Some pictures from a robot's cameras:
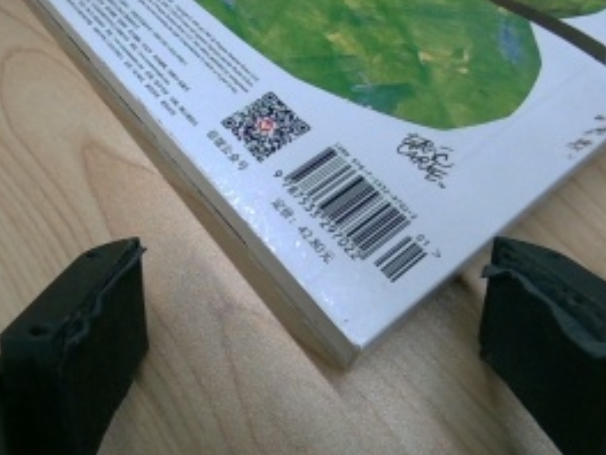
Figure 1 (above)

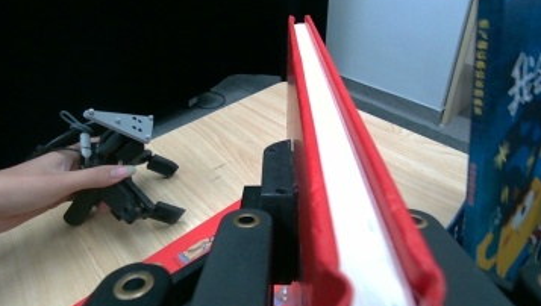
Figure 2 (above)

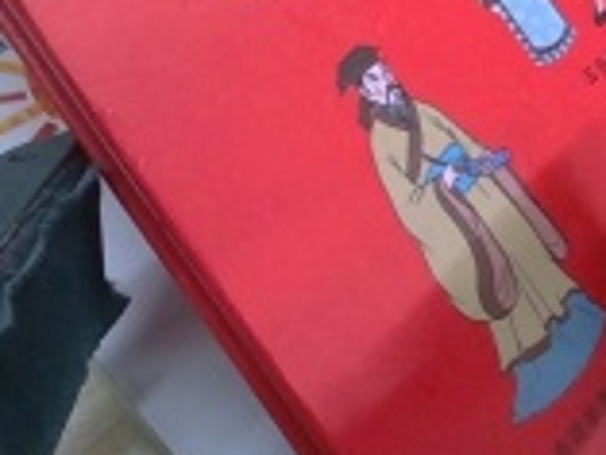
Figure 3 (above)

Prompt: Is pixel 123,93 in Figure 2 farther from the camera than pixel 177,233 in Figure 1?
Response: Yes

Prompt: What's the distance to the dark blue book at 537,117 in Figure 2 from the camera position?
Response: 20.6 cm

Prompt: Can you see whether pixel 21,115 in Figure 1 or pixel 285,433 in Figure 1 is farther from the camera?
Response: Pixel 21,115 in Figure 1

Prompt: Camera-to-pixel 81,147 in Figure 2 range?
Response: 37.6 cm

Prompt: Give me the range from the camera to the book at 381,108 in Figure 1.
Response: 11.9 cm

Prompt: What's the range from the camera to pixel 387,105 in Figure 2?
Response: 176.5 cm

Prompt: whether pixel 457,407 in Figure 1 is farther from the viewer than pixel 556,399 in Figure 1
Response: Yes

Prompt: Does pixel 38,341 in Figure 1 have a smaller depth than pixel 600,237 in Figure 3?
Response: Yes

